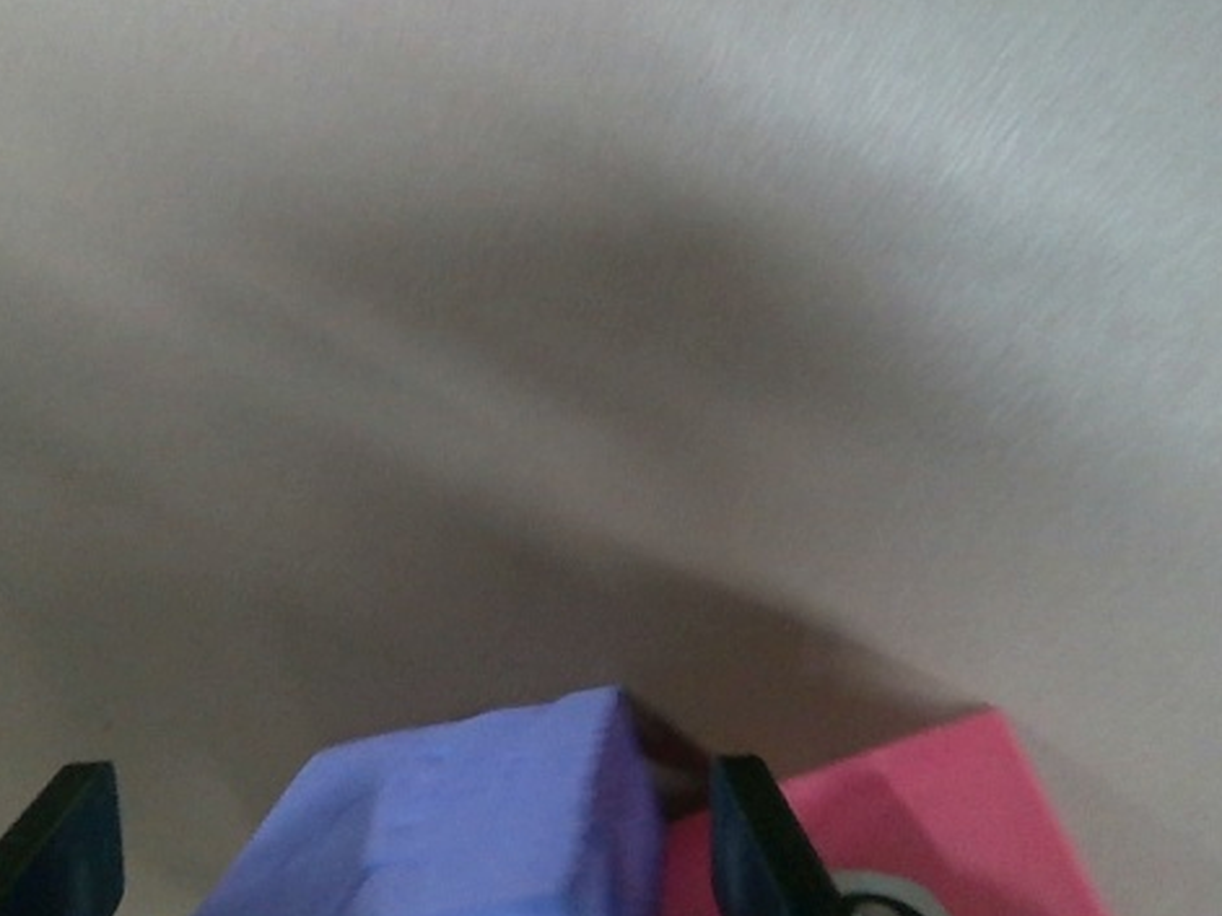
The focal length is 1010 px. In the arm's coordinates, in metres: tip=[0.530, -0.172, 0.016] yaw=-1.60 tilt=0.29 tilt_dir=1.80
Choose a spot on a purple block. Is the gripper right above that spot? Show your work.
Purple block: pixel (457, 873)
Spot straight below the gripper: (417, 774)
Error right in the picture ≈ 0.016 m
Error up in the picture ≈ 0.005 m (measured in the arm's xy plane; from this camera angle, the point appears below the landing spot)
Picture right, in the arm's axes = (cos(yaw), sin(yaw)) = (cos(-1.60), sin(-1.60)) = (-0.029, -1.000)
Picture up, in the arm's axes = (-sin(yaw), cos(yaw)) = (1.000, -0.029)
Move = error right × picture right + error up × picture up = 0.016 × (-0.029, -1.000) + 0.005 × (1.000, -0.029) = (0.005, -0.016) m
Target = tip + move = (0.530, -0.172) + (0.005, -0.016) = (0.535, -0.188) m
Distance to move = √(0.005² + (-0.016)²) = 0.017 m
Lined up (within 0.02 m)? 0.017 < 0.02, so yes
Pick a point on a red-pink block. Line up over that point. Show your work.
Red-pink block: pixel (940, 808)
Spot straight below the gripper: (417, 774)
Error right in the picture ≈ 0.081 m
Error up in the picture ≈ 0.000 m
Picture right, in the arm's axes = (cos(yaw), sin(yaw)) = (cos(-1.60), sin(-1.60)) = (-0.029, -1.000)
Picture up, in the arm's axes = (-sin(yaw), cos(yaw)) = (1.000, -0.029)
Move = error right × picture right + error up × picture up = 0.081 × (-0.029, -1.000) + 0.000 × (1.000, -0.029) = (-0.002, -0.081) m
Target = tip + move = (0.530, -0.172) + (-0.002, -0.081) = (0.528, -0.253) m
Distance to move = √((-0.002)² + (-0.081)²) = 0.081 m
Lined up to begin with (within 0.02 m)? 0.081 ≥ 0.02, so no
